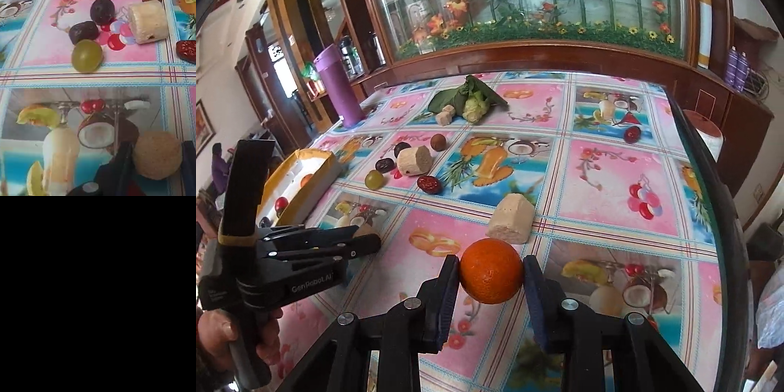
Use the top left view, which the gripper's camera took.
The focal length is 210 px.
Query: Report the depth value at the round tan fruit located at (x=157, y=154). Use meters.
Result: 0.107 m
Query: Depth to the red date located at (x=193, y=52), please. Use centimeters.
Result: 14.8 cm
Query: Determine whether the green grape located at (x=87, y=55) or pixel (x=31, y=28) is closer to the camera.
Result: the green grape located at (x=87, y=55)
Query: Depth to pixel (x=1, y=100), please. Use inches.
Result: 6.6 in
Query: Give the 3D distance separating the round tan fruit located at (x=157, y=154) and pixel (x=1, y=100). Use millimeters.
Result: 133 mm
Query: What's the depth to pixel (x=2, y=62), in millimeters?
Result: 191 mm
